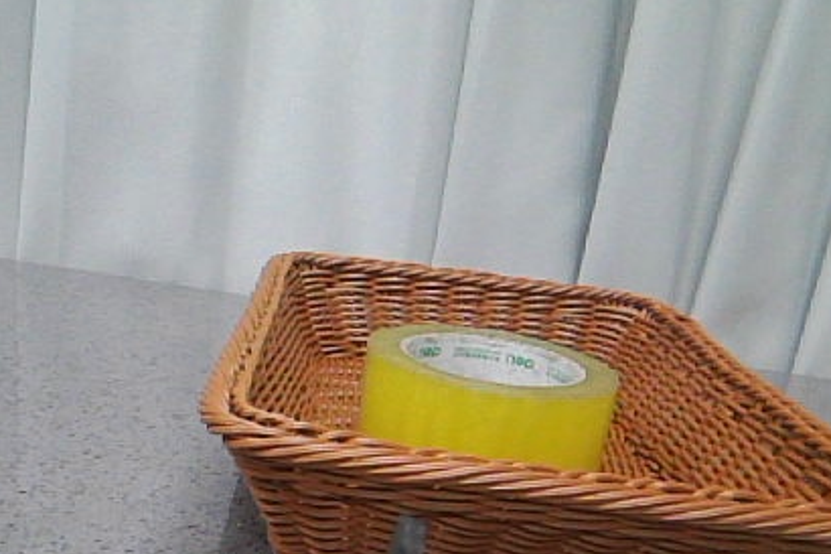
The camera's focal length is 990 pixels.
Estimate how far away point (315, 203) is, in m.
0.762
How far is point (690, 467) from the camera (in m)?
0.463
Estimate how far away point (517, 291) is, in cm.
60.8
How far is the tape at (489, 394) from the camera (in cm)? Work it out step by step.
Physical span ≈ 10.5 cm
Edge pixels: (365, 374), (613, 413)
Apparent span = √((613 − 365)² + (413 − 374)²) = 251 px
Depth = focal length × physical span / apparent span = 990 × 10.5 / 251 = 41.4 cm
